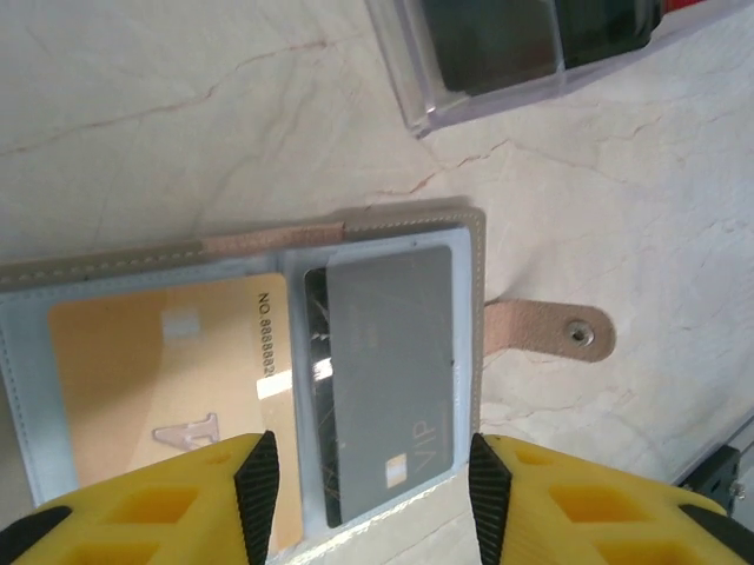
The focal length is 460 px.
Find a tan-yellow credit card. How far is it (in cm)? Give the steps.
Pixel: (154, 365)
Endpoints: (69, 439), (291, 408)
Apparent size = sqrt((291 - 69)^2 + (439 - 408)^2) = 224 px
Physical size ≈ 5.3 cm
Distance = focal length * physical size / apparent size = 460 * 5.3 / 224 = 10.9 cm
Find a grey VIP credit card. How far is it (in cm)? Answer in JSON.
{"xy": [389, 365], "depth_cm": 14.8}
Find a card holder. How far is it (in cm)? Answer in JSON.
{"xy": [405, 230], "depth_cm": 15.7}
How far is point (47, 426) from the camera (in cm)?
10.1
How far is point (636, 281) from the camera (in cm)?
25.1
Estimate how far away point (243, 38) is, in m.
0.118
